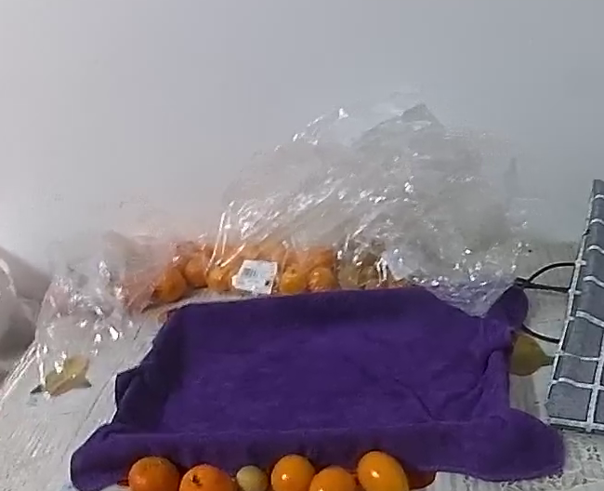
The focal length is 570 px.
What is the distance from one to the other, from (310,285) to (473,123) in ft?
0.905

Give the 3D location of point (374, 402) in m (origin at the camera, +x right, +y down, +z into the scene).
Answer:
(0.059, 0.130, 0.464)

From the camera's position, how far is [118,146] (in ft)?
2.566

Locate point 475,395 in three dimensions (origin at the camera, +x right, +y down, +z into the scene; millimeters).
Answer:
(137, 120, 434)

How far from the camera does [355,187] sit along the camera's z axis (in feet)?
2.195

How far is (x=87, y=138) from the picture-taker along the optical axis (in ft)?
2.575

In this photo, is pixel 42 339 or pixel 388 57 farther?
pixel 388 57

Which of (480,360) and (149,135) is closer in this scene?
(480,360)

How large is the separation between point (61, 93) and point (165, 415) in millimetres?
507

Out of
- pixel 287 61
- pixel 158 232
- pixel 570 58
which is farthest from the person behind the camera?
pixel 158 232

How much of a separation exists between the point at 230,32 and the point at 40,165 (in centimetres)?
35.9

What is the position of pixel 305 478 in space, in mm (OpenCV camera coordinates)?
(-3, 160, 382)

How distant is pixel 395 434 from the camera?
1.264 feet

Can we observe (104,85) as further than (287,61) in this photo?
Yes

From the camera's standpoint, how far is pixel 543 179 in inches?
26.79

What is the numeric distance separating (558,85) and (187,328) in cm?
50.9

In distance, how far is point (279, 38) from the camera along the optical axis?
2.237 ft

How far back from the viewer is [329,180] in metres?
0.688

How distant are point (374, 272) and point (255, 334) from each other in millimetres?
144

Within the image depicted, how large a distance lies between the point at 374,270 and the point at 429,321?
0.100 metres

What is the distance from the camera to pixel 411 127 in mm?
669

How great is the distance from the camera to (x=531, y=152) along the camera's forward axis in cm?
67.1

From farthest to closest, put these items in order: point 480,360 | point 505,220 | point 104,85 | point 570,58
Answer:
1. point 104,85
2. point 570,58
3. point 505,220
4. point 480,360
